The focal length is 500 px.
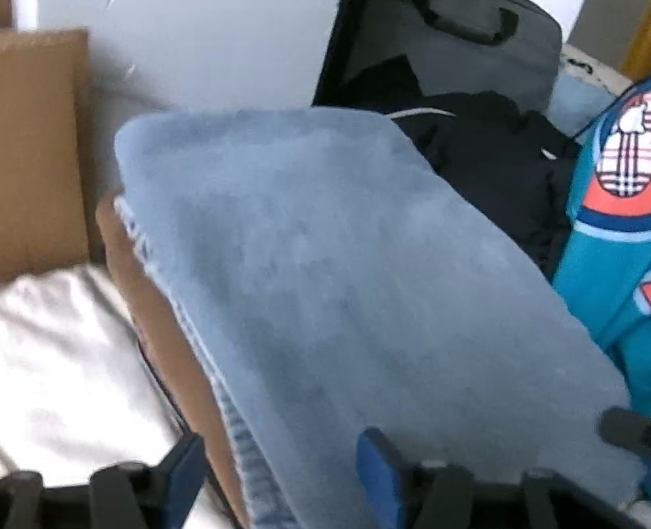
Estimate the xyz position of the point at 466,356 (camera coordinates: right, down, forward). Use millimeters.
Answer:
(74, 46, 243)

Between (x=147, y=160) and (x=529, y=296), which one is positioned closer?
(x=147, y=160)

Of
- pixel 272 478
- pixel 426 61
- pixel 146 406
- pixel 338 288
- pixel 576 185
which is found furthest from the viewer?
pixel 426 61

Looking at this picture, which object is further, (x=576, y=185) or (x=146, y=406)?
(x=576, y=185)

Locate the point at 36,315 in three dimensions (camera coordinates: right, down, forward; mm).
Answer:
(-203, 31, 298)

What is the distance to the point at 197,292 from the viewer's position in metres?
0.205

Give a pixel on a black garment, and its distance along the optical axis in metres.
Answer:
(491, 153), 0.516 metres

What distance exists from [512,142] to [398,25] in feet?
0.672

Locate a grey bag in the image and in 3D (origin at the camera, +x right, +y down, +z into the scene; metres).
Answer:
[457, 34], at (0.184, -0.317, 0.596)

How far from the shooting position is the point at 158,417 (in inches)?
11.22

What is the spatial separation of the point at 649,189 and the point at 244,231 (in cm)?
26.5

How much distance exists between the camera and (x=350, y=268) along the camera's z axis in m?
0.250

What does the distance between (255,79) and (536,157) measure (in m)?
0.342

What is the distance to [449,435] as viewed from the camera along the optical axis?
0.201 m

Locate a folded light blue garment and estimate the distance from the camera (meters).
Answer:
(351, 272), 0.249 meters

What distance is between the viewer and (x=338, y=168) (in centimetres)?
30.7

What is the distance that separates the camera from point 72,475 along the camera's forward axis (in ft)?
0.801

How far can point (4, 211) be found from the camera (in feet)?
0.941

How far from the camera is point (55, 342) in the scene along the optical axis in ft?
0.952

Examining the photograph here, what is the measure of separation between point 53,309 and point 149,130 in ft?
0.502
